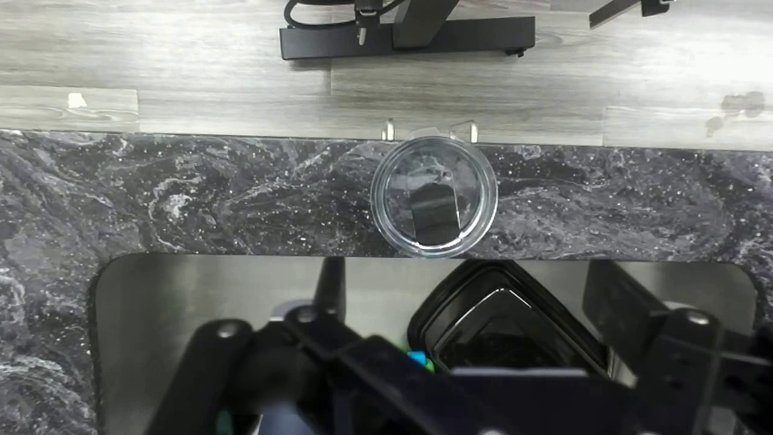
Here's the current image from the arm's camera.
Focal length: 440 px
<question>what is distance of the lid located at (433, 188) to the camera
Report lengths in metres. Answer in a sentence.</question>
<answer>The lid located at (433, 188) is at a depth of 0.311 metres.</answer>
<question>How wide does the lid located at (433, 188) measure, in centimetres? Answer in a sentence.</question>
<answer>The width of the lid located at (433, 188) is 8.7 centimetres.</answer>
